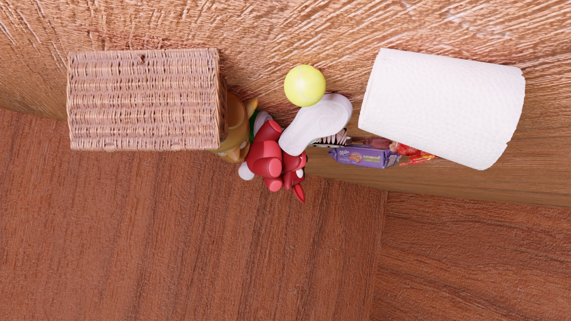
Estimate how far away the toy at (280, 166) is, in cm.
102.2
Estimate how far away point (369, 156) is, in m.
1.20
